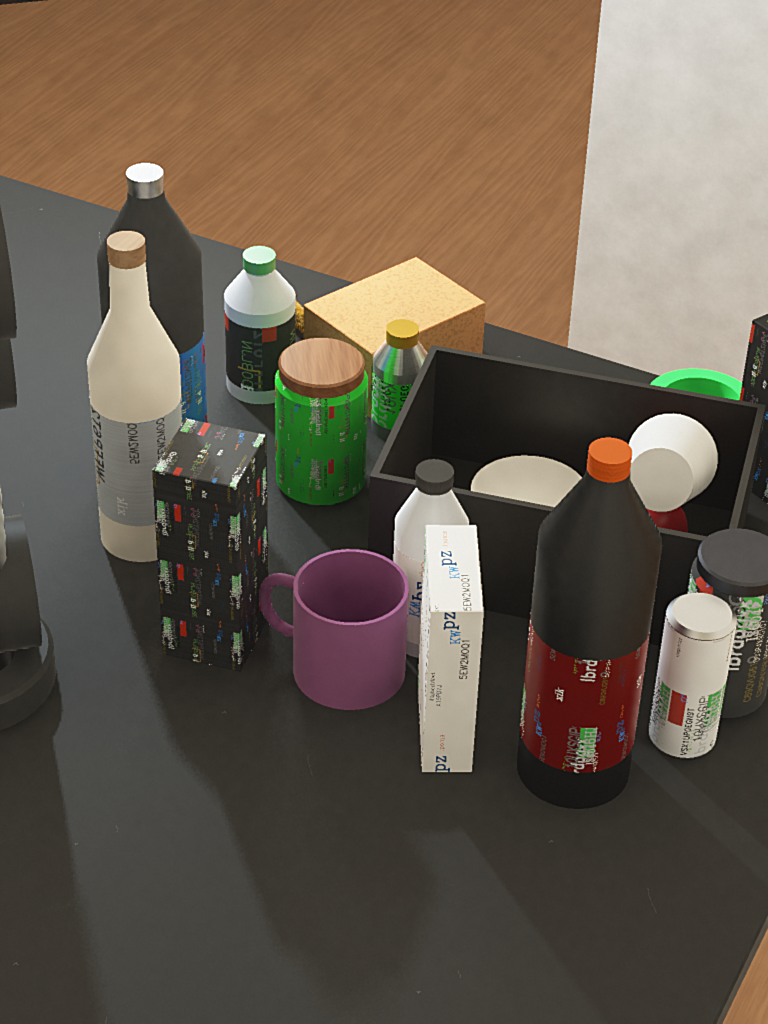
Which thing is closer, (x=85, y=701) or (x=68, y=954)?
(x=68, y=954)

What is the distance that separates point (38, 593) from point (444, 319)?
0.479 m

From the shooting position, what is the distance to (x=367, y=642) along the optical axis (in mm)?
1607

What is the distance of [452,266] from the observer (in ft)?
12.811

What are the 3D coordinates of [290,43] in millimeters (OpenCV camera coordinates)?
(-210, -1051, 4612)

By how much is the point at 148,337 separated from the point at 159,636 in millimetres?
250

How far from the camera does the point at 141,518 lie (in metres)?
1.754

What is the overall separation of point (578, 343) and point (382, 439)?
53.05 inches

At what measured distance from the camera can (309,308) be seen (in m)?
1.965

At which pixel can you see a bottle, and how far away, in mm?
[394, 373], 1878 mm

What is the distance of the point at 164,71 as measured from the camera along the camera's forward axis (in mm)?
4492

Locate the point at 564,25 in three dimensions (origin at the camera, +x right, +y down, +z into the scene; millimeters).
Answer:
(414, -1116, 4718)

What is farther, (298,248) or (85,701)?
(298,248)

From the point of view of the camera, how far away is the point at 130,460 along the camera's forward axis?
1.715 metres

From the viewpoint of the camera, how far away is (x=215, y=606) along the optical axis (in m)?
1.642

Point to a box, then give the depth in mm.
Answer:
(449,647), 1515 mm

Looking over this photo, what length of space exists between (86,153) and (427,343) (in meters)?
2.410

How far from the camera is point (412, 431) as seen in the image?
1801 mm

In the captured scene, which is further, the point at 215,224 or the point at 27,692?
the point at 215,224
